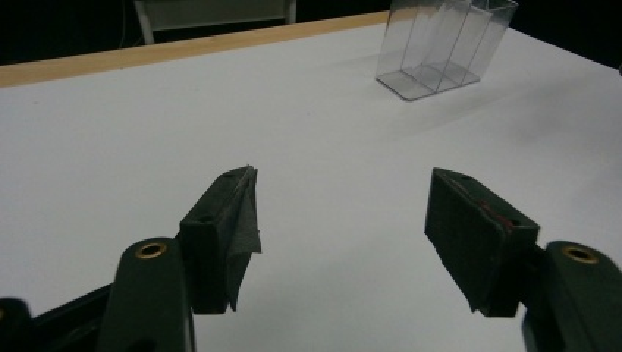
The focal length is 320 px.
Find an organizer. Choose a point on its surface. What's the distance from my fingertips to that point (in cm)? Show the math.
Where the fingertips would meet: at (338, 197), depth ≈ 11.4 cm
Organizer: at (440, 44), depth ≈ 30.3 cm
Ahead = object depth - fingertip depth = 30.3 - 11.4 = 18.9 cm
Right of the fingertips ≈ 11.4 cm
Down from the fingertips ≈ -13.3 cm
Total distance = sqrt(ahead^2 + right^2 + down^2) = sqrt(18.9^2 + 11.4^2 + (-13.3)^2) = 25.8 cm
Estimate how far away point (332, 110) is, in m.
0.32
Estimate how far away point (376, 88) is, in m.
0.35
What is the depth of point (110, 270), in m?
0.18
